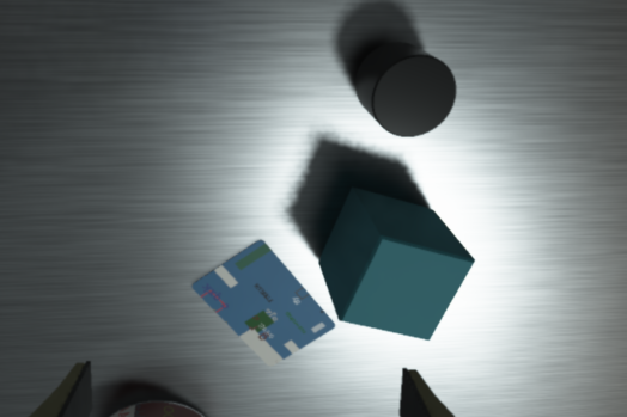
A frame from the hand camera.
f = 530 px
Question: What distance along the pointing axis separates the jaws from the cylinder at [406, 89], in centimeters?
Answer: 11.3

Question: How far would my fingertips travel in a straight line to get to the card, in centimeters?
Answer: 17.7

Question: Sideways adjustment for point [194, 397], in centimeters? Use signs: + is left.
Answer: +3.6

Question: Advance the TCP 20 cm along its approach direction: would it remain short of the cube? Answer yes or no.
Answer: No.

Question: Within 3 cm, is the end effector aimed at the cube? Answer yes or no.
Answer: No.

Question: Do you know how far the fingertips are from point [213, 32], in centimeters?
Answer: 16.9

